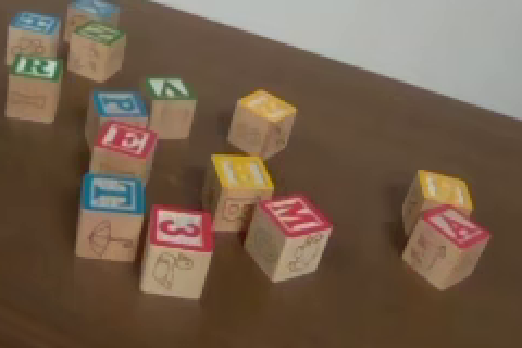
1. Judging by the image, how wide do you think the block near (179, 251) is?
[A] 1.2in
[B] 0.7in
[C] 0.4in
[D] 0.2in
[A]
